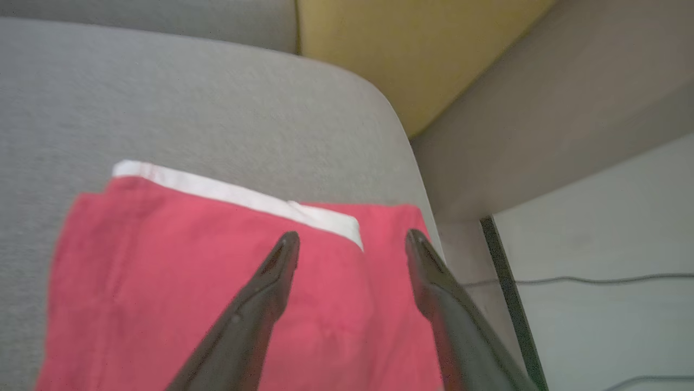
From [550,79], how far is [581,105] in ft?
0.205

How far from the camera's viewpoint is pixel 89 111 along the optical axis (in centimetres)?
18.7

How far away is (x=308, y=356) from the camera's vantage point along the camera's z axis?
0.157 meters

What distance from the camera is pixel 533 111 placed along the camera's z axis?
416 mm

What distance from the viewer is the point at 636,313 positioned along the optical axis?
1.639 ft

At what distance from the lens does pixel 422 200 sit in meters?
0.293

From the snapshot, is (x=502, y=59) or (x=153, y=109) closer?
(x=153, y=109)

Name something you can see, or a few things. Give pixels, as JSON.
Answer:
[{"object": "folded red garment", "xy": [162, 271]}]

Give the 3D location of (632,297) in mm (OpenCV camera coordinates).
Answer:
(568, 160, 503)

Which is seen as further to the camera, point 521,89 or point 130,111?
point 521,89

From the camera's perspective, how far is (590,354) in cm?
58.5

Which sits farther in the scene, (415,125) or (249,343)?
(415,125)

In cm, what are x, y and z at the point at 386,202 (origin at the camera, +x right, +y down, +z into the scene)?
(3.9, -1.5, 26.7)

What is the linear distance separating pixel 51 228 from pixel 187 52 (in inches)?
7.49

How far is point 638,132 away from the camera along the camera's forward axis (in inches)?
14.00

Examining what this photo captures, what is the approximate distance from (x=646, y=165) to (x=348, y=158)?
0.591 meters

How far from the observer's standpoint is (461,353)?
0.064 m

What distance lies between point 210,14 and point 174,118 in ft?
0.688
